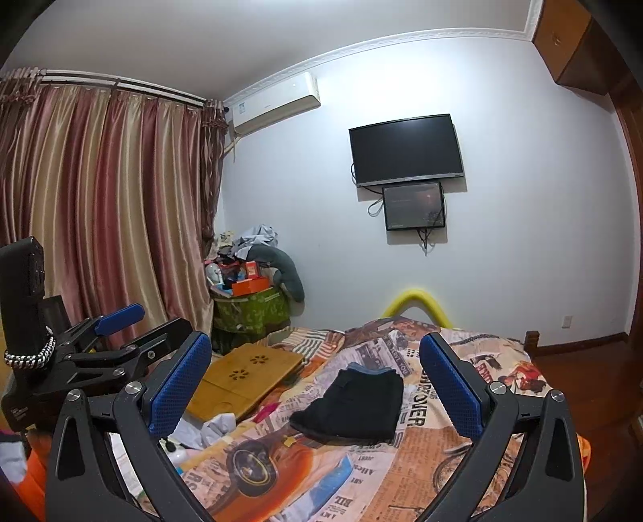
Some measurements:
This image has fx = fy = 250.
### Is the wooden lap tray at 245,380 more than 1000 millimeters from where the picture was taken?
No

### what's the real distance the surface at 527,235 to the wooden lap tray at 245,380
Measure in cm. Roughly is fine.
I'd say 179 centimeters.

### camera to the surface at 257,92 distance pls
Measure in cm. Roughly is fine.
Around 186 centimeters.

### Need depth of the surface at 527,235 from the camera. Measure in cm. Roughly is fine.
Roughly 117 centimeters.

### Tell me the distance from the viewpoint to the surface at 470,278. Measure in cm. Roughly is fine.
Roughly 141 centimeters from the viewpoint.

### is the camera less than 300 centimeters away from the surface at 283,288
Yes

